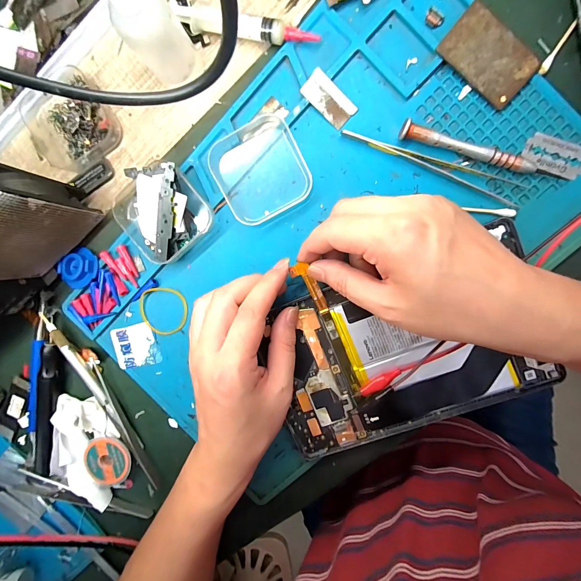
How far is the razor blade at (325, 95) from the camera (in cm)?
21.3
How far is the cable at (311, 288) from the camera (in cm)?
22.3
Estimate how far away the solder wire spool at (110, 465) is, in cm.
27.0
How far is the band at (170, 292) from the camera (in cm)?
25.0
